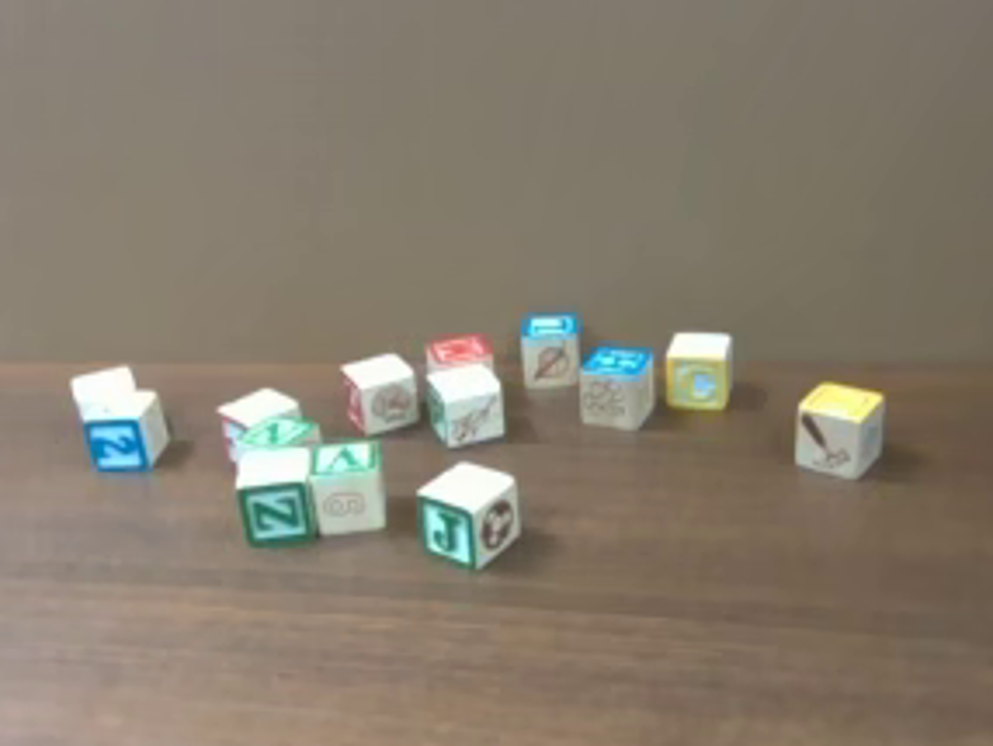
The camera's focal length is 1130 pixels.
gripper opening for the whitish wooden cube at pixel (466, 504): 4.2 centimetres
